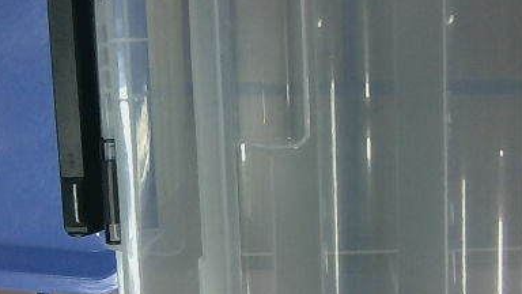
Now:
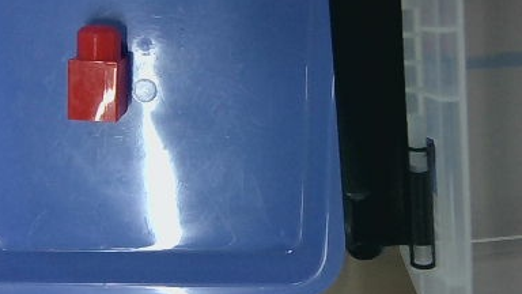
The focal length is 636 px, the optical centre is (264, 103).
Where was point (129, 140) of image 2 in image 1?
out of view
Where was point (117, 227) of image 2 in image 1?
out of view
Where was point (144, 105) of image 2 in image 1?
out of view
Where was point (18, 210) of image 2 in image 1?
out of view
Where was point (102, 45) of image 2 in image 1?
out of view
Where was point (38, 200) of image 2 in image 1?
out of view
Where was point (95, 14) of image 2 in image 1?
out of view
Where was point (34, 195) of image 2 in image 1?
out of view
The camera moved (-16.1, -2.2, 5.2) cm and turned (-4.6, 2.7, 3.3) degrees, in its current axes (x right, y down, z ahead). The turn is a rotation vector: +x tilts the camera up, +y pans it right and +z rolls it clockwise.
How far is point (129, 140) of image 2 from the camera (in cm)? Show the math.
Match in image 1: out of view, so can't triangulate
Estimated depth ≈ 43.1 cm
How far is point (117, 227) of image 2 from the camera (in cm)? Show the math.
Match in image 1: out of view, so can't triangulate
Estimated depth ≈ 44.4 cm
